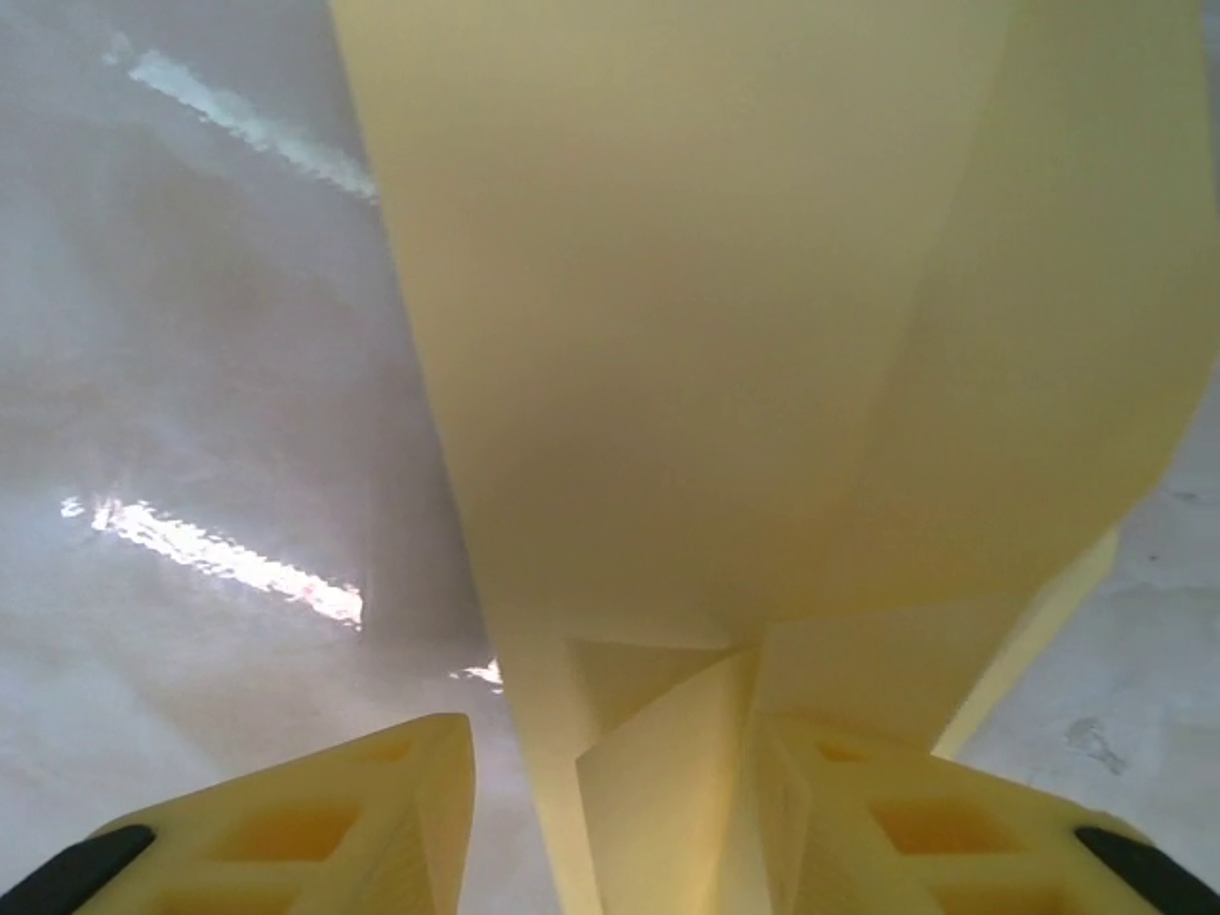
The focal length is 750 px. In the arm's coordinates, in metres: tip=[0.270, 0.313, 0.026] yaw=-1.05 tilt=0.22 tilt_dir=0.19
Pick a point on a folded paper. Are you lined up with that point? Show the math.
Folded paper: at (725, 344)
Where the gripper would land: (604, 667)
Offset right in the picture ≈ 0.017 m
Offset up in the picture ≈ 0.048 m
Picture right, in the arm's axes = (cos(yaw), sin(yaw)) = (cos(-1.05), sin(-1.05)) = (0.498, -0.867)
Picture up, in the arm's axes = (-sin(yaw), cos(yaw)) = (0.867, 0.498)
Move = offset right × picture right + offset up × picture up = 0.017 × (0.498, -0.867) + 0.048 × (0.867, 0.498) = (0.050, 0.009) m
Goal = tip + move = (0.270, 0.313) + (0.050, 0.009) = (0.320, 0.322) m
Length of the move = √(0.050² + 0.009²) = 0.051 m
Lined up (within 0.02 m)? 0.051 ≥ 0.02, so no
